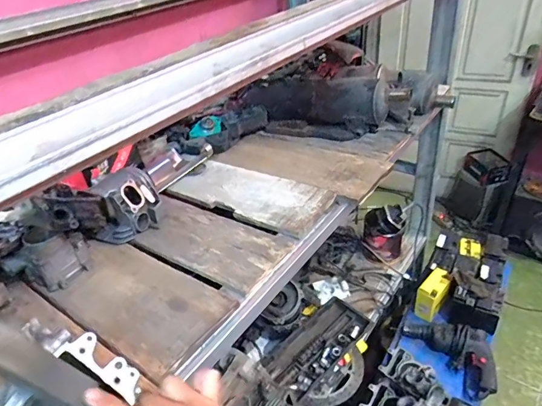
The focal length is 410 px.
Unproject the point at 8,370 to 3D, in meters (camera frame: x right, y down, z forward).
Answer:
(-0.234, 0.149, 0.364)

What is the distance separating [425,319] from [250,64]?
1.085m

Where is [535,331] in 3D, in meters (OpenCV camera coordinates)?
(1.063, 0.520, 1.644)

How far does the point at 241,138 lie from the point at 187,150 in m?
0.154

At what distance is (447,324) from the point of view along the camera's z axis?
1.244m

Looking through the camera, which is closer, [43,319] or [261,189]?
[43,319]

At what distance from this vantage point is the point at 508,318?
1.679 m

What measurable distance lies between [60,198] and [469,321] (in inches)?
44.62

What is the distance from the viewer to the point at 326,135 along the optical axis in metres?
1.076

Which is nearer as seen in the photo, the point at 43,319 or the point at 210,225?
the point at 43,319

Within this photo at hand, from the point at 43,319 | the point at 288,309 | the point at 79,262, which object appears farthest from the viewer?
the point at 288,309

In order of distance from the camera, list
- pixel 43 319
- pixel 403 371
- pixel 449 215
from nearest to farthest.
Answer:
1. pixel 43 319
2. pixel 403 371
3. pixel 449 215

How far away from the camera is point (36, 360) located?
378 millimetres

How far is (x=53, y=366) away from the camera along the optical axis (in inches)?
15.11

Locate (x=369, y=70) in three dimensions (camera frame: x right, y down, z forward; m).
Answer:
(0.255, -0.342, 1.053)

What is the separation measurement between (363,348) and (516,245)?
3.809 ft

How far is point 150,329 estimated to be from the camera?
61.4 cm

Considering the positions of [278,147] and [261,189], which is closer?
[261,189]

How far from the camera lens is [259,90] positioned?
1130mm

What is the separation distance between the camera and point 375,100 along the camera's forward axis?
38.60 inches

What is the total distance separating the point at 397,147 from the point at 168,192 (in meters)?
0.553

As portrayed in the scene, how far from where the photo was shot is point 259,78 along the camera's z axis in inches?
43.90

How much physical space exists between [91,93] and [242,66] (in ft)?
0.533
